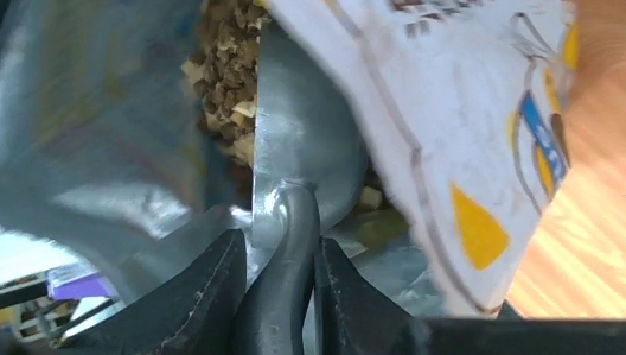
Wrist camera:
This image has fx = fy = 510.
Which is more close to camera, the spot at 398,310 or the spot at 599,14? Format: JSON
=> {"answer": "spot at 398,310"}
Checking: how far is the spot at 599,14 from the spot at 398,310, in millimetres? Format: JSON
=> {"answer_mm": 276}
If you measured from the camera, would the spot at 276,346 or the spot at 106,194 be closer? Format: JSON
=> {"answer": "spot at 276,346"}
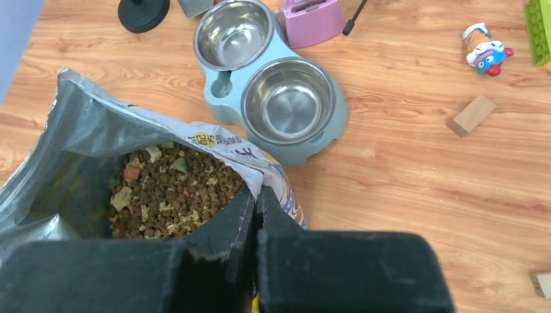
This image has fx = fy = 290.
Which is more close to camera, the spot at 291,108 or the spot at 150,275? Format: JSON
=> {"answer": "spot at 150,275"}
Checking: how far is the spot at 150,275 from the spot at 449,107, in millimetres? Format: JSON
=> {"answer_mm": 459}
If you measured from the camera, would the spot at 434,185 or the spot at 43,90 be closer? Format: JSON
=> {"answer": "spot at 434,185"}
